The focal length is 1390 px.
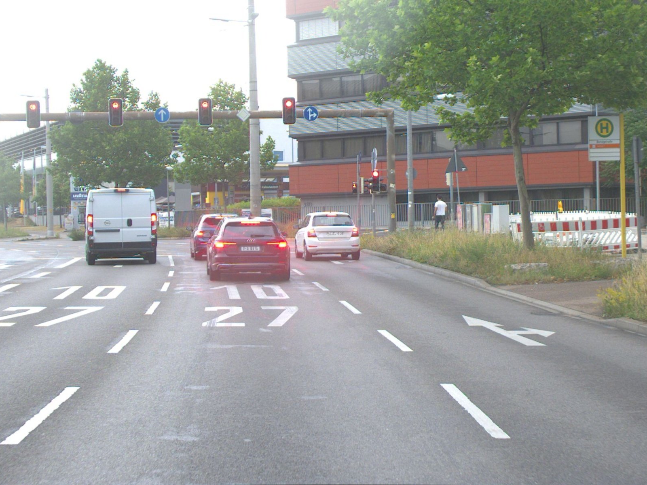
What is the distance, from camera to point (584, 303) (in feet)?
75.5

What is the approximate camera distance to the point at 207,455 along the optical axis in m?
8.74

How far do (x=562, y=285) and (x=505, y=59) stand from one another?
4.77 meters

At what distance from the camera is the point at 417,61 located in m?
31.6

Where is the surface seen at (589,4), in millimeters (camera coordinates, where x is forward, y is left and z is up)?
(28640, -5499, 4896)

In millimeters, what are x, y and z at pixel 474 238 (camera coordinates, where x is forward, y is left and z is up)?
(39013, -4265, 121)

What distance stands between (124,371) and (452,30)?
61.3 ft

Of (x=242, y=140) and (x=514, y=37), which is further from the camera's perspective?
(x=242, y=140)

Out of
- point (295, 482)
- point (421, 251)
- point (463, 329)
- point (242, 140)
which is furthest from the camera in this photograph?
point (242, 140)

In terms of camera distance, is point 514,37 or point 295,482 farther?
point 514,37

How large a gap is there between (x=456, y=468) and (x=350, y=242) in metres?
32.9

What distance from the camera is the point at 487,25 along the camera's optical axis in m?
31.2

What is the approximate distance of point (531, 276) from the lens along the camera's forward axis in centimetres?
2853

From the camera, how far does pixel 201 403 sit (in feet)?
36.2

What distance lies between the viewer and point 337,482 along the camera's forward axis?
790cm

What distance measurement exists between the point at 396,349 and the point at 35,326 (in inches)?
211

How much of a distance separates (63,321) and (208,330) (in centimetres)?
231

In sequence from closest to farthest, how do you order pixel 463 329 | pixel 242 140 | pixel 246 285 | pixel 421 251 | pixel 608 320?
pixel 463 329, pixel 608 320, pixel 246 285, pixel 421 251, pixel 242 140

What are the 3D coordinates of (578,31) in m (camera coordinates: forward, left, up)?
(28.97, -5.35, 4.38)

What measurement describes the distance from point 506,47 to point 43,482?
76.8 feet

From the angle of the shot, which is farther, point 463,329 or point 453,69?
point 453,69

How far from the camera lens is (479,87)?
29.1 m

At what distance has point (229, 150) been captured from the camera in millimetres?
76270
